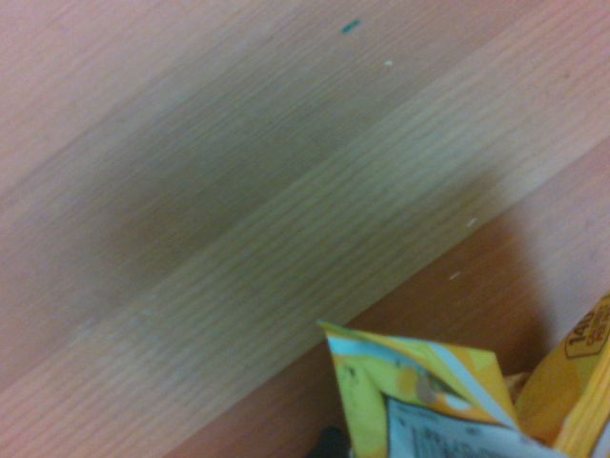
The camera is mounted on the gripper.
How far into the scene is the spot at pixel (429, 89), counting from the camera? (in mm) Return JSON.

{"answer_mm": 143}

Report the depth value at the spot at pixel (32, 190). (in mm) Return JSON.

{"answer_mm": 134}

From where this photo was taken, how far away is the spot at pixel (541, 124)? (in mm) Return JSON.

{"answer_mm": 148}

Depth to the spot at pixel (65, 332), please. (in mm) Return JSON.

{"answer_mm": 139}

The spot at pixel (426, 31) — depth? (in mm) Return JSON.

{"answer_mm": 141}

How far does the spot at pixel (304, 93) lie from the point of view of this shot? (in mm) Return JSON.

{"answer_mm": 140}

